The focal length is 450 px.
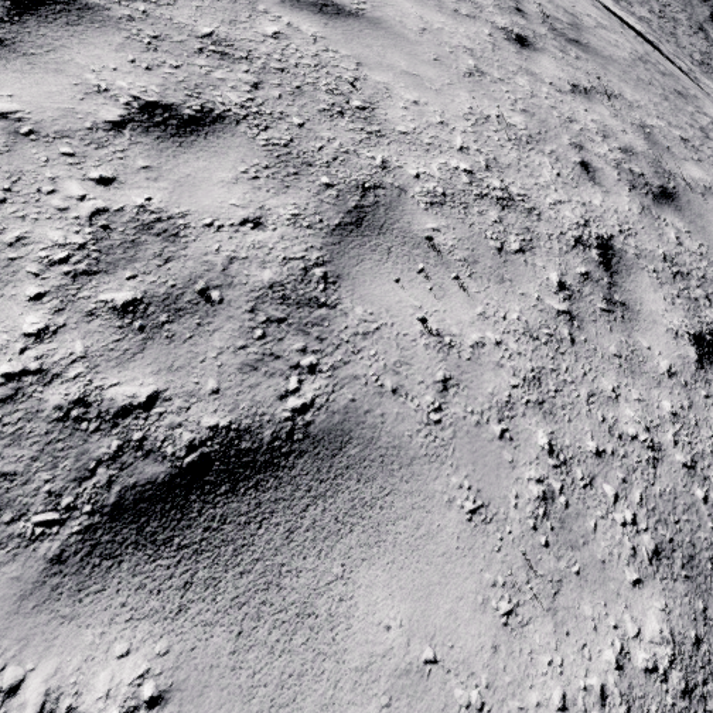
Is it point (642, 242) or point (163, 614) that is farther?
point (642, 242)

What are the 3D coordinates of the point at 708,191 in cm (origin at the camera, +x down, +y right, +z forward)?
(-214, 451, 618)

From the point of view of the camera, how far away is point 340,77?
3.26 m

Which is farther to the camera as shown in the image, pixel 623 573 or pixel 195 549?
pixel 623 573

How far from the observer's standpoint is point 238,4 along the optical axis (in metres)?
3.19

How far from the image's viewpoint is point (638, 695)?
1899 millimetres

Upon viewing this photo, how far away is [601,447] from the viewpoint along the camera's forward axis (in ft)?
8.30

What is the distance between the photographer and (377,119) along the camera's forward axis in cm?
319

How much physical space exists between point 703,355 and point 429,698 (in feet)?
10.9

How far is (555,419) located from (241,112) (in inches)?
97.3

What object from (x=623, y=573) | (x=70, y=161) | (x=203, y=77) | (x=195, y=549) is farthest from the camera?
(x=203, y=77)

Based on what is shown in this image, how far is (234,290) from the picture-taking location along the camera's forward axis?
1.97m

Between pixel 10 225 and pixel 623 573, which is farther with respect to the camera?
pixel 623 573

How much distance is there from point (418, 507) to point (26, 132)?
2366 millimetres

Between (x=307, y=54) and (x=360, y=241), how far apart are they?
5.88ft

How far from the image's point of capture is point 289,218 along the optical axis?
2.34 metres

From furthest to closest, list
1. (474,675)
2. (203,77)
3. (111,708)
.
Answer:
(203,77) > (474,675) > (111,708)

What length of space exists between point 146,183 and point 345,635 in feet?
6.77

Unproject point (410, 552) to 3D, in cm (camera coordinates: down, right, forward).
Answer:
(73, 20, 174)

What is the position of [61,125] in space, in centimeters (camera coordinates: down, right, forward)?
(-110, -140, 200)

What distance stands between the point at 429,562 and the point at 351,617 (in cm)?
37

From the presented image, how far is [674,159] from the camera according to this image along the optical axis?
249 inches

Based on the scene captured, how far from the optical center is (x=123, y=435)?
1496 mm
